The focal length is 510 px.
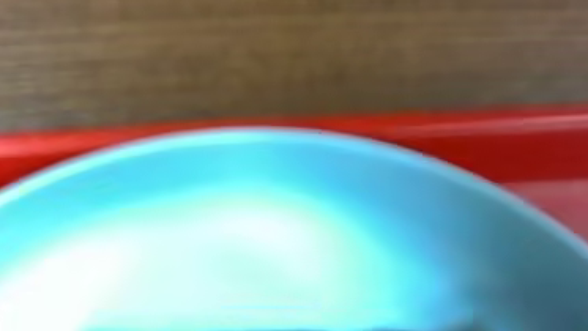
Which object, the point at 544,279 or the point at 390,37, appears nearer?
the point at 544,279

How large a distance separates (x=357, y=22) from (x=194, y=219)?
63 mm

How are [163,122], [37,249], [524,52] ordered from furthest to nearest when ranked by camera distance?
[524,52], [163,122], [37,249]

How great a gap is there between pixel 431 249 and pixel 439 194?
0.012 meters

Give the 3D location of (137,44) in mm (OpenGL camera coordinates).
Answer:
(-36, 28, -115)

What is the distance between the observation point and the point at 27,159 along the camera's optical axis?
0.089 meters

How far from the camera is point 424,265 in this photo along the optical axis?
10.5cm

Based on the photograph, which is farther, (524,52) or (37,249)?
(524,52)

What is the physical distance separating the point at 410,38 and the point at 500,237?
53 mm

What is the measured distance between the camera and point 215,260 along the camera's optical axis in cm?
10.0

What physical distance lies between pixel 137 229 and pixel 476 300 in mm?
68

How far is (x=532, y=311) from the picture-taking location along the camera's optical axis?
104 millimetres

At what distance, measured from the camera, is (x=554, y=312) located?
103 millimetres

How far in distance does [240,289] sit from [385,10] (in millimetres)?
75

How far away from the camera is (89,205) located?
9.0 centimetres

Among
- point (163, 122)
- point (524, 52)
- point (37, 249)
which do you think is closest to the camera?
point (37, 249)

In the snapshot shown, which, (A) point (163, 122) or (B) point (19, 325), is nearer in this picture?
(B) point (19, 325)

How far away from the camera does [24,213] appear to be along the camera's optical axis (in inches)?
3.30

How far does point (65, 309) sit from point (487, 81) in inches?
4.27

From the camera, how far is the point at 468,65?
130mm

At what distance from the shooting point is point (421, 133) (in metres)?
0.105

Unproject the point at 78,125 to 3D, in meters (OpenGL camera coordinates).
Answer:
(-0.048, 0.009, -0.109)

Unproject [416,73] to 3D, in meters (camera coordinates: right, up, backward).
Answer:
(0.028, 0.022, -0.128)
